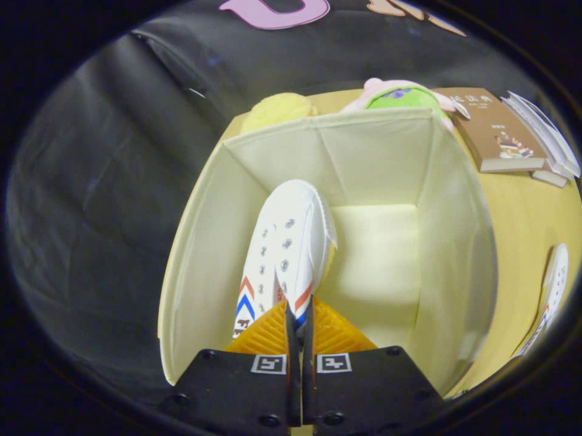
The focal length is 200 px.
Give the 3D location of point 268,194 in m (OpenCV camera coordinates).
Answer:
(-0.029, -0.035, 0.247)

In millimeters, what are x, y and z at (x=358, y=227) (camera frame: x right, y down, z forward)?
(87, 14, 246)

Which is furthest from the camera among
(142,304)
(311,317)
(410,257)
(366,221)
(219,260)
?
(142,304)

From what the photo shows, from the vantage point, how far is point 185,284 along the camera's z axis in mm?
138

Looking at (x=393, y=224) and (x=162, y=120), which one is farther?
(x=162, y=120)

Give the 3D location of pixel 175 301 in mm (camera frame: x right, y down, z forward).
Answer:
(-93, 74, 126)

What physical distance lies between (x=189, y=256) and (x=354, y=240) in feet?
0.628

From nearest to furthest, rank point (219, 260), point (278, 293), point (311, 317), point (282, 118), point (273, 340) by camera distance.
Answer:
point (273, 340) < point (311, 317) < point (278, 293) < point (219, 260) < point (282, 118)

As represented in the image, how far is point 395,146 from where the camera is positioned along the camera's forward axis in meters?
0.142

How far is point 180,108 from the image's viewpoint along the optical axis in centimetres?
56.3

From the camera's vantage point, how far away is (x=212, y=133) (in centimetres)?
72.1

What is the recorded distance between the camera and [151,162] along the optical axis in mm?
550

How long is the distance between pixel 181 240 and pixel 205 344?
0.114 meters

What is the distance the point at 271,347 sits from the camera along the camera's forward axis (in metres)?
0.079

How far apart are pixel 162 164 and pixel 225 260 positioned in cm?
63.5

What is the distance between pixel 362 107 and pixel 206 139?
26.37 inches

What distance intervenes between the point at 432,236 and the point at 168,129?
0.827m

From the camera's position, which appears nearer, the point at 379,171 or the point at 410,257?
the point at 379,171

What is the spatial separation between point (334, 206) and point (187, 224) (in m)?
0.189

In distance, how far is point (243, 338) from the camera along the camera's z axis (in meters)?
0.087

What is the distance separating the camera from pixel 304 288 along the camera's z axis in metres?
0.123

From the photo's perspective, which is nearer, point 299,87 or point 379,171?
point 379,171

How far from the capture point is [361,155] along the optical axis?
6.46 inches
